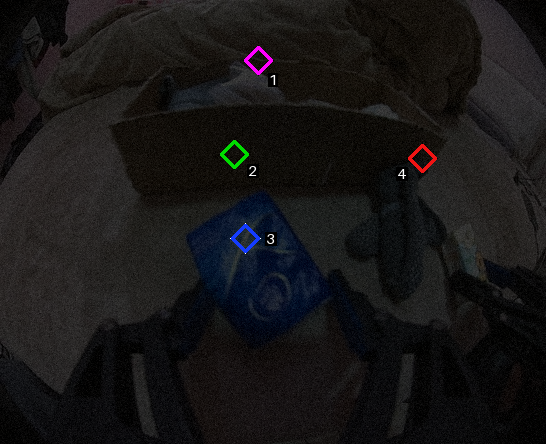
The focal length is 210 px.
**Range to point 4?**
13.9 cm

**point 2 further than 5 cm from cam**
Yes

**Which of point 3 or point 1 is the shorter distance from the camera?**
Point 3

